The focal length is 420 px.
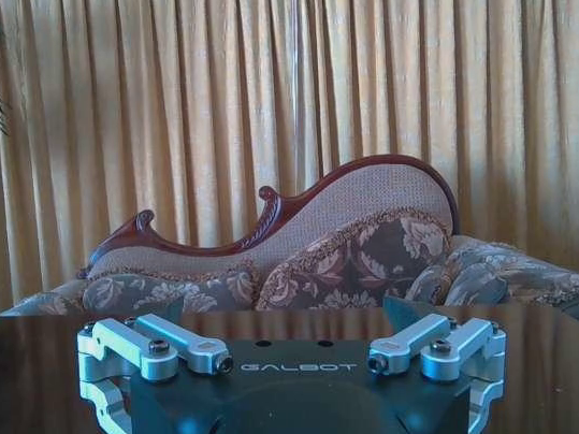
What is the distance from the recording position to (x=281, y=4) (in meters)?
2.281

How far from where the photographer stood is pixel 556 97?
7.662 ft

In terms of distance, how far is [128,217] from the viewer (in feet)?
7.988

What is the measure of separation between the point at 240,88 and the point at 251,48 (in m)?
0.227

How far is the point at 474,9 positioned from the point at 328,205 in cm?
144.9

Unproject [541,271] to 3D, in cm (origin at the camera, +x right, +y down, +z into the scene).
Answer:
(67.2, 14.4, 116.1)

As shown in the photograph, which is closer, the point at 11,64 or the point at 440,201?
the point at 440,201

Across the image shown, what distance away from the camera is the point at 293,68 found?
7.589ft

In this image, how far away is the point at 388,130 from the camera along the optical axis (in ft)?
7.801

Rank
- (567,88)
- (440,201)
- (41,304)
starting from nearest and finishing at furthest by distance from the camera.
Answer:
(41,304)
(440,201)
(567,88)

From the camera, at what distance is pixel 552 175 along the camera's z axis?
2383mm

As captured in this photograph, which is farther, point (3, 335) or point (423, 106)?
point (423, 106)

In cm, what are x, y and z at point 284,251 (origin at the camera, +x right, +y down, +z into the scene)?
(-2.5, 14.8, 181.2)

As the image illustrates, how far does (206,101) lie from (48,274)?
1410mm

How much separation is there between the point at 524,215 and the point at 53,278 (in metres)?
2.737

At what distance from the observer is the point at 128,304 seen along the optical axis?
5.210 ft

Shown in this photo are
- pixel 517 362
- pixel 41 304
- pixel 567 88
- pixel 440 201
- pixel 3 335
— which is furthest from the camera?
pixel 567 88

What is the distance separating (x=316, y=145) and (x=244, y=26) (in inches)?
30.55

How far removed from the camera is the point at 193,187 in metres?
2.404

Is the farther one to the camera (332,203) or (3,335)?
(332,203)

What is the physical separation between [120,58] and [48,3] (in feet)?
1.745

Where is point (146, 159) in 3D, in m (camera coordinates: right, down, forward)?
(-0.832, -0.336, 2.395)

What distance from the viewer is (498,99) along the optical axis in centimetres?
236.3
